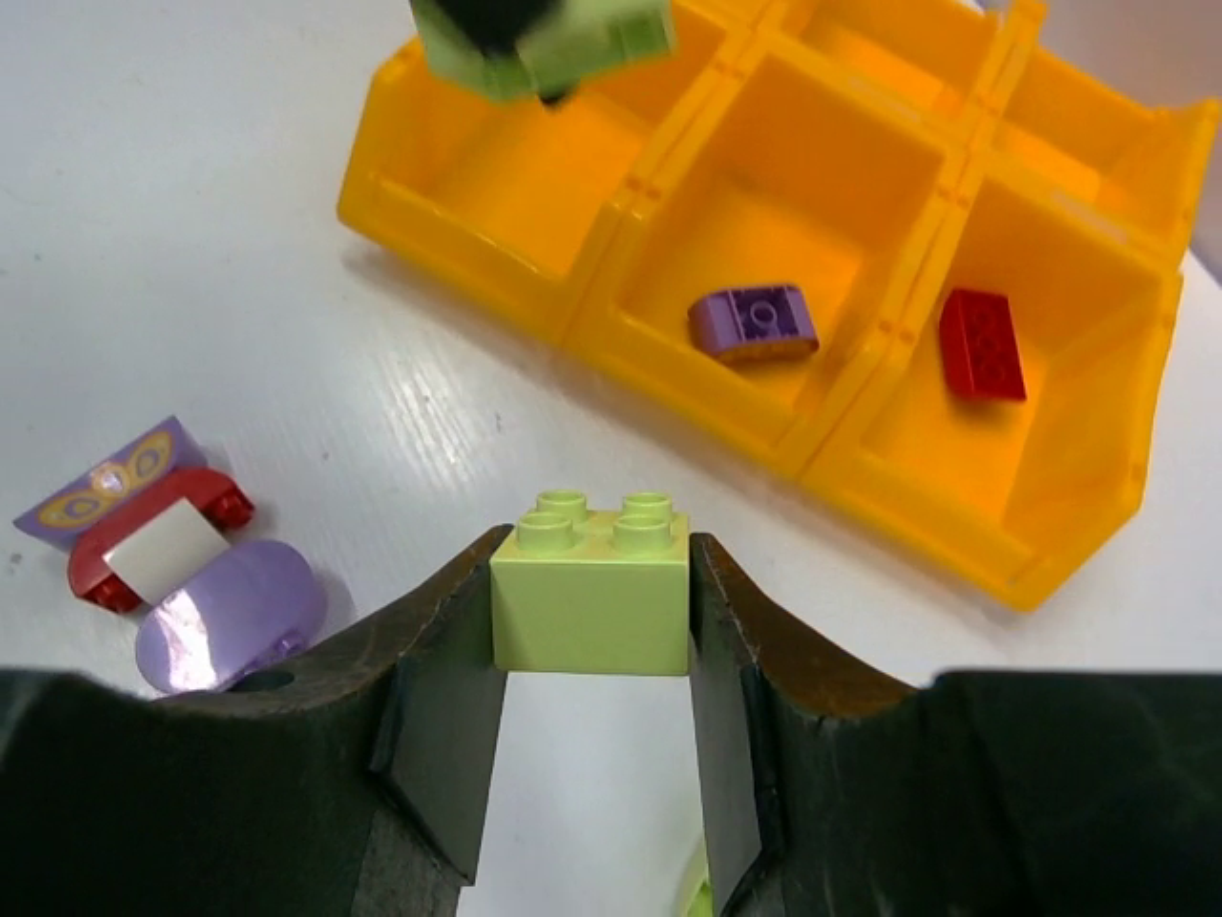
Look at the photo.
With only the camera's flash lighting them and equally reflective surfaces, which should I tell someone will look dimmer, the small yellow-green studded plastic brick at 587,583 or the purple brick at 745,323?
Answer:
the purple brick
When painting this scene from back to front, would the small yellow-green studded plastic brick at 587,583 be painted before the purple brick at 745,323?
Answer:
no
If the photo were flipped upside down, which of the small yellow-green studded plastic brick at 587,583 or the purple brick at 745,323 would end up nearer the top edge?
Answer:
the small yellow-green studded plastic brick
